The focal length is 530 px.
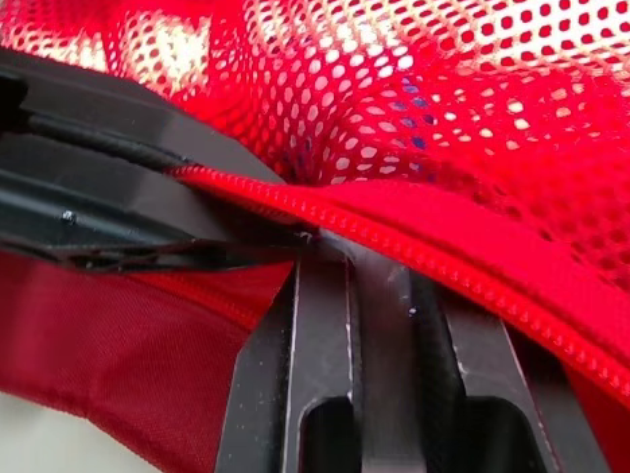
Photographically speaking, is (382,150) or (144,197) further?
(382,150)

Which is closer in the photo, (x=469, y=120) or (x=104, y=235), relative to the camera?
(x=104, y=235)

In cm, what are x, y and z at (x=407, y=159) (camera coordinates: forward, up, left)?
(11.1, 1.6, -1.9)

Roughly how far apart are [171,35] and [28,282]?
0.266 ft

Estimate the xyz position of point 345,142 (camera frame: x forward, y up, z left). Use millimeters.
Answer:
(120, 22, -7)

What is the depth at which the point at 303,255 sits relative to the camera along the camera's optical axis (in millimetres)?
78

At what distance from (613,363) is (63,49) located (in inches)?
6.50

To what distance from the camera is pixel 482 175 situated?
4.25 inches

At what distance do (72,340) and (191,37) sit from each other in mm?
91

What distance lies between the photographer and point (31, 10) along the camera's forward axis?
0.544 feet

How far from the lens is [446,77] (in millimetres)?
118

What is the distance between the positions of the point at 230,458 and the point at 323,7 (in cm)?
11.5

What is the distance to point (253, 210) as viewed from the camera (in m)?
0.091

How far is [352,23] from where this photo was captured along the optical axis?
13.1 centimetres

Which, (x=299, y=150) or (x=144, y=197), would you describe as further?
(x=299, y=150)

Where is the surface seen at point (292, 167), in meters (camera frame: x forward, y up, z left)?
(0.129, 0.017, 0.006)

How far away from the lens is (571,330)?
0.066 metres

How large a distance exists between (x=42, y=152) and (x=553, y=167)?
0.318ft

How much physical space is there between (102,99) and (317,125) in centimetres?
5.1

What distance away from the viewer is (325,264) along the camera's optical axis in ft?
0.250

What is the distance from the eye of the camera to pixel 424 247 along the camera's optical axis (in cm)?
6.9
